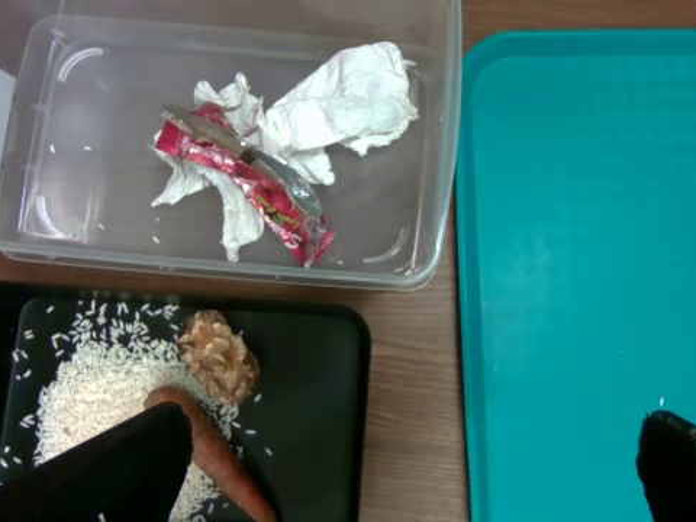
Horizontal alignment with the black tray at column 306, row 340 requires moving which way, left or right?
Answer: left
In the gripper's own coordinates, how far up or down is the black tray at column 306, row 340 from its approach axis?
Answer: down: 131 mm
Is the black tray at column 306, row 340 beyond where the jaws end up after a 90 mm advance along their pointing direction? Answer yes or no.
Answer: yes
